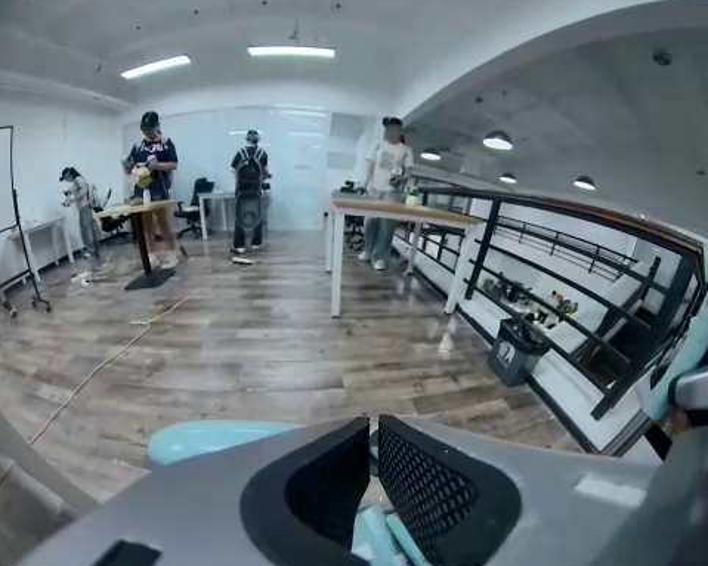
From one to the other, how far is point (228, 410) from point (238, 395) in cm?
8.5

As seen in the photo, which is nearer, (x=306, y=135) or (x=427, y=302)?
(x=427, y=302)

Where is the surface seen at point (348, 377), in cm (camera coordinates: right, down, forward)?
(-3.3, 45.4, 101.4)

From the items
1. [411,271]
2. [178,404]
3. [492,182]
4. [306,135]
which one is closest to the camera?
[178,404]

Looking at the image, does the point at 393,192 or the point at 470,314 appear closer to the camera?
the point at 470,314

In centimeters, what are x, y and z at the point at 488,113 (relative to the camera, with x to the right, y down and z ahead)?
(287.1, -388.4, 386.1)

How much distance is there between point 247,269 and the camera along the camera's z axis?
224.4cm

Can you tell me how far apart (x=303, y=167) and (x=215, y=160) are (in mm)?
1725

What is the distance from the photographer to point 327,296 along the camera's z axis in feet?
5.958

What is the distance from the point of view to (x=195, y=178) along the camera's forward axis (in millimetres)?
3753

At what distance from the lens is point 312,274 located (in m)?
2.254

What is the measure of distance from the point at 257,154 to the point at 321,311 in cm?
255.2

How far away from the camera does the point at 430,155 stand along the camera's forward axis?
5463 millimetres

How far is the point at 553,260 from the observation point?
5280 millimetres

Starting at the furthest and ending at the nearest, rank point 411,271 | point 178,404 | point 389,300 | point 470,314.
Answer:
point 411,271 → point 389,300 → point 470,314 → point 178,404

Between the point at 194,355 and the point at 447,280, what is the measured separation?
2173mm

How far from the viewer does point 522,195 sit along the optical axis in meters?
1.196

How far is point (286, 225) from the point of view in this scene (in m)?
4.430

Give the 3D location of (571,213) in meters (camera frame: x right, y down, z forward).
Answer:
(1.134, -0.402, 0.859)

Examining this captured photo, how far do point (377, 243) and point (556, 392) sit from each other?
210.3cm

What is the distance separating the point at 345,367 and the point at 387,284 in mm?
1210

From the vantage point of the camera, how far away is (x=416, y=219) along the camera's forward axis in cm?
132.4

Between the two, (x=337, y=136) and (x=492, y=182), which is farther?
(x=492, y=182)
